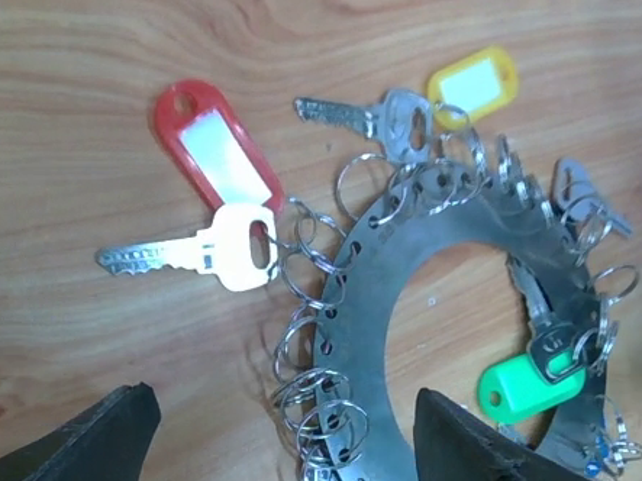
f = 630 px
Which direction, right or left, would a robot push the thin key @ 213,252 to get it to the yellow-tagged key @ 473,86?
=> right
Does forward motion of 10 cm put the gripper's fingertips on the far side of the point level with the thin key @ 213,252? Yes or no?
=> yes
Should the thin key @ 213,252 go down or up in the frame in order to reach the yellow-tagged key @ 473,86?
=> up
